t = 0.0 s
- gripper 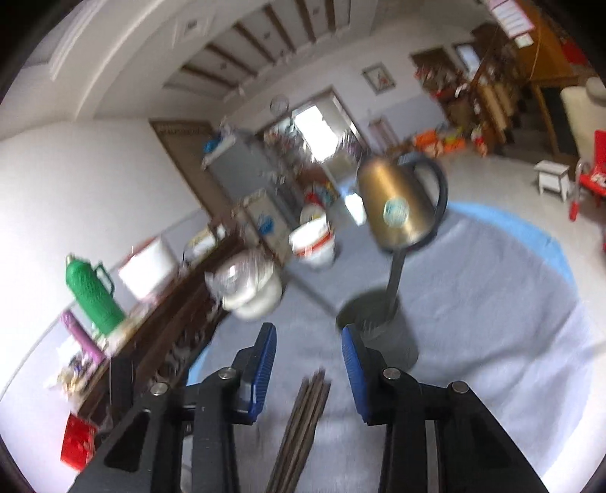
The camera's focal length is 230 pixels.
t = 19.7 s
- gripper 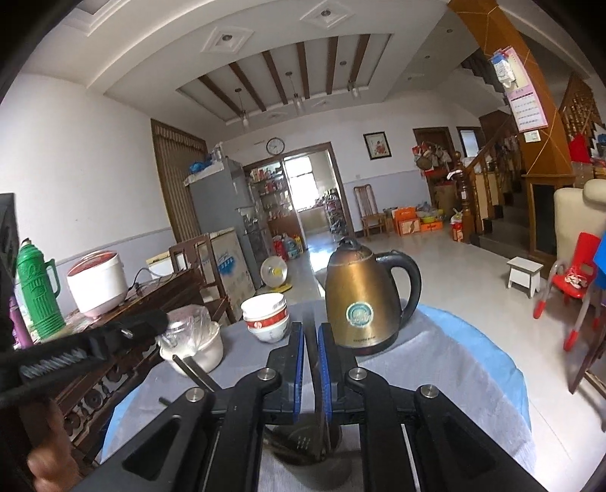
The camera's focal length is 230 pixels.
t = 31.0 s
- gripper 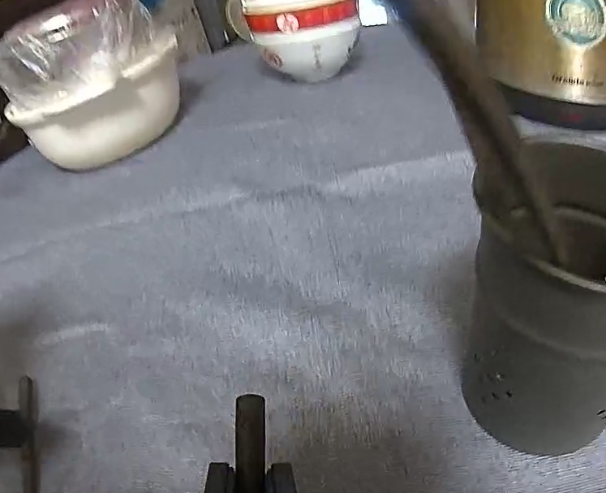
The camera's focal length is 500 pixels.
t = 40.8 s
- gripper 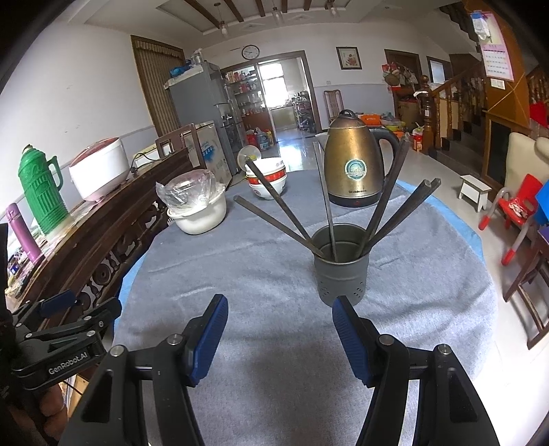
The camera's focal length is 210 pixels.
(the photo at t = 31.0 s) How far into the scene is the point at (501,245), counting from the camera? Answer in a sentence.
The range from the camera to the point at (501,245) is 0.13 metres.

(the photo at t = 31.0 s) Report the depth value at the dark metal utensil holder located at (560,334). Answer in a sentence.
The depth of the dark metal utensil holder located at (560,334) is 0.13 metres.

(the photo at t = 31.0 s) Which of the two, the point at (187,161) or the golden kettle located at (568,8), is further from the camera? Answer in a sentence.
Of the point at (187,161) and the golden kettle located at (568,8), the one with the larger depth is the point at (187,161).

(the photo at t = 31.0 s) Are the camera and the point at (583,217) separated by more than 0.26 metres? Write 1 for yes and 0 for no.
0

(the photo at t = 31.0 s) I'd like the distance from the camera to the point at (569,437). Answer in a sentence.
The point at (569,437) lies at roughly 0.16 metres from the camera.

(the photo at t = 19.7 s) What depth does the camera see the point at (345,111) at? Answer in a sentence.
From where the picture was taken, the point at (345,111) is about 3.90 metres away.

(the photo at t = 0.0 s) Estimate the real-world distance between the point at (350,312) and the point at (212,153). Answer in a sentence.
The vector from the point at (350,312) to the point at (212,153) has a length of 3.18 metres.

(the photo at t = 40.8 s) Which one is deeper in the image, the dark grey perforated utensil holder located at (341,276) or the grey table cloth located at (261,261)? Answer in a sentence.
From the camera's viewpoint, the farther of the grey table cloth located at (261,261) and the dark grey perforated utensil holder located at (341,276) is the grey table cloth.

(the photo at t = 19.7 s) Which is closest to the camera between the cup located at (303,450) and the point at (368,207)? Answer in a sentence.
Comparing how far the cup located at (303,450) and the point at (368,207) are from the camera, the nearer is the cup located at (303,450).

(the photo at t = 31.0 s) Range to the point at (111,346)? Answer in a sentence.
Measured from the camera, the point at (111,346) is 0.26 metres away.

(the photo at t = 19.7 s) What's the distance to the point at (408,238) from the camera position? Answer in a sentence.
The camera sees the point at (408,238) at a depth of 3.58 metres.

